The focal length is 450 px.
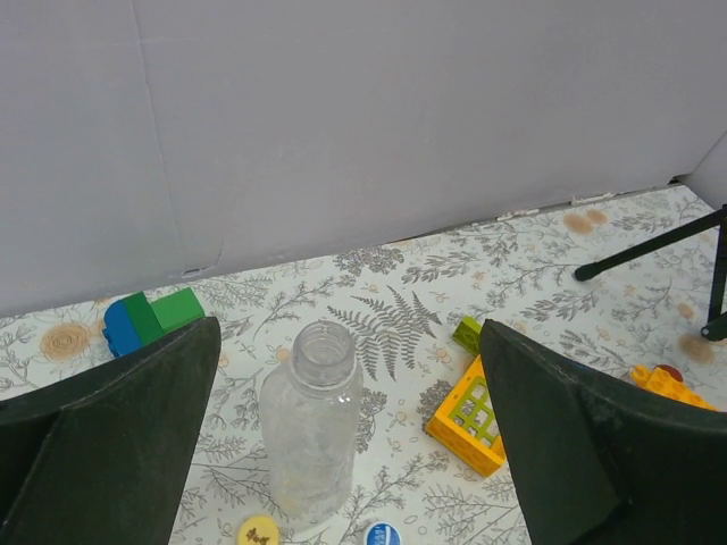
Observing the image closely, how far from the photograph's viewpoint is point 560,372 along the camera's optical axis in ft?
0.32

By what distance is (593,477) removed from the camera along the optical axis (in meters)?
0.08

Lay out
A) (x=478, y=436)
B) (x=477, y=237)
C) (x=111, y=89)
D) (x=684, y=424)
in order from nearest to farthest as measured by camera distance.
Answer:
(x=684, y=424) < (x=111, y=89) < (x=478, y=436) < (x=477, y=237)

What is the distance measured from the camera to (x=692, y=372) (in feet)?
1.54

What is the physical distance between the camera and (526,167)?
55.0 centimetres

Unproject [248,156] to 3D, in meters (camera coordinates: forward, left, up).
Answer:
(0.386, 0.092, 0.105)

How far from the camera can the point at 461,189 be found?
53.1cm

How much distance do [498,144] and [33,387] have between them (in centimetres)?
51.0

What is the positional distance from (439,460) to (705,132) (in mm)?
646

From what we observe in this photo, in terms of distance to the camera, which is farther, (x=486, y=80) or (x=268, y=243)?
(x=268, y=243)

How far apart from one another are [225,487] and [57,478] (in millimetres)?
307

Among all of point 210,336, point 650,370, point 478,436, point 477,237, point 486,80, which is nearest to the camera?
point 210,336

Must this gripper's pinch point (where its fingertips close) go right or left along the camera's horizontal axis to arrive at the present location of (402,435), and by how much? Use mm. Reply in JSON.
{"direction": "right", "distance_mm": 43}

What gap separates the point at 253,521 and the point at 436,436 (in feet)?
0.53

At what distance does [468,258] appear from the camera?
1.743 ft

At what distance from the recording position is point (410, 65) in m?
0.38

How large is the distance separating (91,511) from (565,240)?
1.965 ft

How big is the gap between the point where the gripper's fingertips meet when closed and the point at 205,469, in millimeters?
266

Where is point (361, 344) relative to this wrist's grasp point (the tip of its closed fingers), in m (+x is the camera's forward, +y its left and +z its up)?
(0.288, -0.008, -0.049)

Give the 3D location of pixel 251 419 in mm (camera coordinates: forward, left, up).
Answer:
(377, 87, -121)

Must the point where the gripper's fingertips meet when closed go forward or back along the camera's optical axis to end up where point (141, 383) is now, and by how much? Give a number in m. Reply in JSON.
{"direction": "back", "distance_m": 0.053}

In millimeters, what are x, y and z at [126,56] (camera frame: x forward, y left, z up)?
(293, 152, 147)

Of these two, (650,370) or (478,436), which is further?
(650,370)

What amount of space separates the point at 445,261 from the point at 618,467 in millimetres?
457

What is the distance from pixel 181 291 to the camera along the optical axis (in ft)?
1.34

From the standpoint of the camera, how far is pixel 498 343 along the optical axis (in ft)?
0.44

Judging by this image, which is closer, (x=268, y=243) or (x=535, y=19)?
(x=535, y=19)
